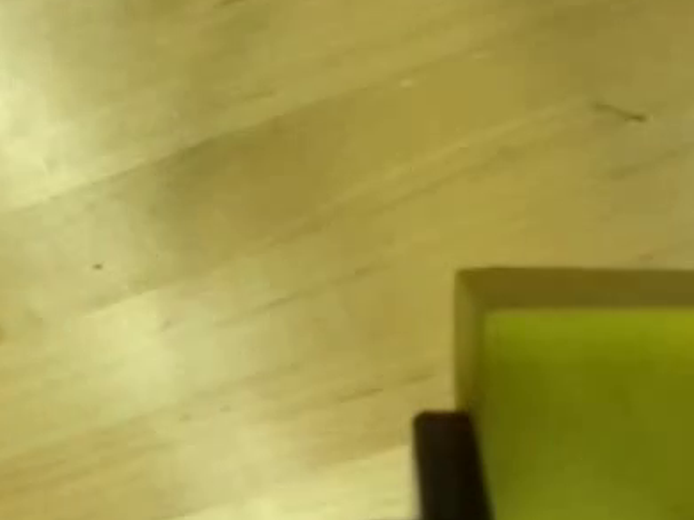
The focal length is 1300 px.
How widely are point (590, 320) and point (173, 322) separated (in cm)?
14.9

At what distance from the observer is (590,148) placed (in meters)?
0.268

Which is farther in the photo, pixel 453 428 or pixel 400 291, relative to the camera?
pixel 400 291

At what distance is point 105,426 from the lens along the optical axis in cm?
29.1

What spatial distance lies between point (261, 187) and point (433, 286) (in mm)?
42

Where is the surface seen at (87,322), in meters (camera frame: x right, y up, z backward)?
(-0.056, -0.014, -0.285)

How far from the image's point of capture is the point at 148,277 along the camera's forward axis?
281 mm

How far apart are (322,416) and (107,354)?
49mm

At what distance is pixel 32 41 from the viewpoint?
26.9 cm

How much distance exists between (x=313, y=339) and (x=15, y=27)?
3.48 inches

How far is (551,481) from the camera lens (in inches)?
6.01

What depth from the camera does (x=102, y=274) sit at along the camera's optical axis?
0.281 meters

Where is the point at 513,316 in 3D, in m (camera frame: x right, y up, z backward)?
(0.019, -0.007, -0.151)

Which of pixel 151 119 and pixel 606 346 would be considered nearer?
pixel 606 346

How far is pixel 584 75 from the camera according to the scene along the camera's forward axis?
0.264 m

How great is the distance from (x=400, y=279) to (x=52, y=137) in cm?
7.8

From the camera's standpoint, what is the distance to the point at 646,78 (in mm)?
264

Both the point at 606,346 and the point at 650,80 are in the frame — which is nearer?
the point at 606,346

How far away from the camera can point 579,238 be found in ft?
0.897

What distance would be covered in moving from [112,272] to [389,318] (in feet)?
0.197

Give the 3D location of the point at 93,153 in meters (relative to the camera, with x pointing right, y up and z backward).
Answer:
(-0.053, 0.022, -0.275)
